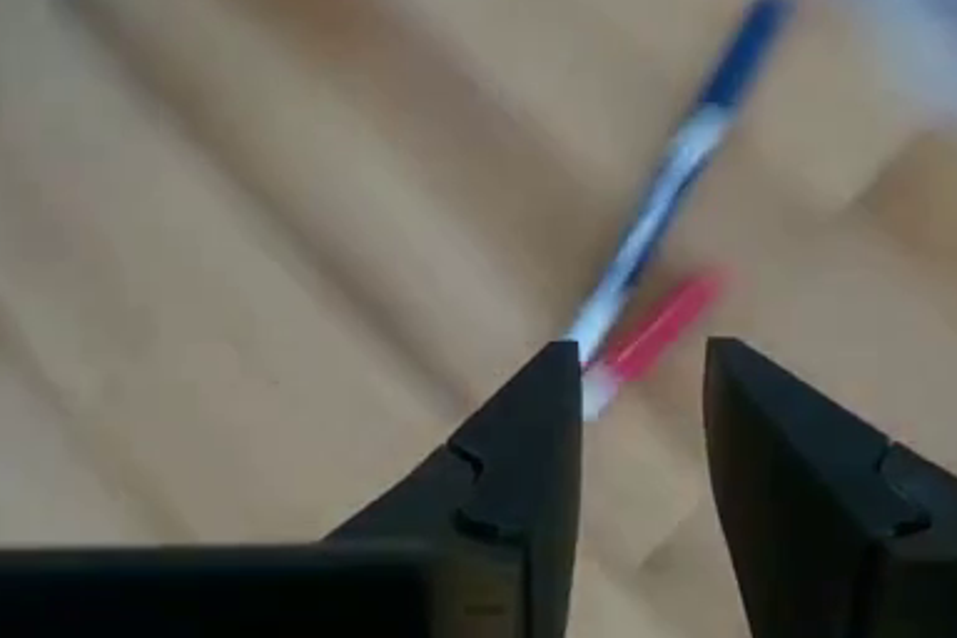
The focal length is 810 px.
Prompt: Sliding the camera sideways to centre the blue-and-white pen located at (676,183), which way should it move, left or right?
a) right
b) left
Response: a

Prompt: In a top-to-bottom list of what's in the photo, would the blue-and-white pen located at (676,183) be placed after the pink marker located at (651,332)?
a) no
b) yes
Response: a

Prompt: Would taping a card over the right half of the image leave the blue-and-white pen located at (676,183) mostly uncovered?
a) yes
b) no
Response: b

